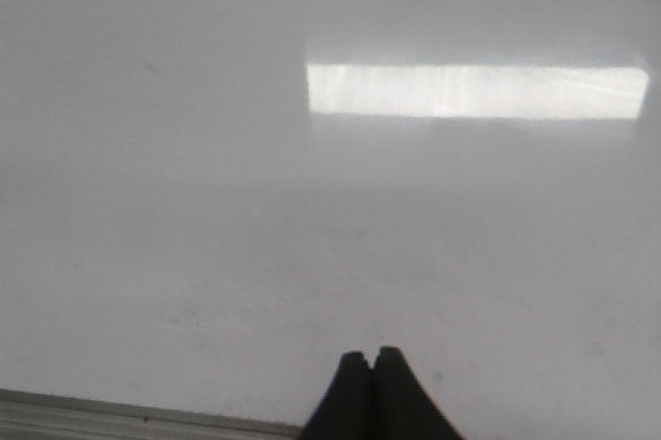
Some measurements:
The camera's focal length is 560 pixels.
The distance from the camera to the board @ (x=174, y=206) is 17.2 cm.
The width across the rectangular glare @ (x=478, y=93) works out to 1.6 cm.
The distance from the rectangular glare @ (x=478, y=93) to the board @ (x=174, y=206) is 9.8 cm.
The distance between the lens and the rectangular glare @ (x=478, y=93) is 16.6 cm.
Physically, the rectangular glare @ (x=478, y=93) is about 9.8 cm in length.
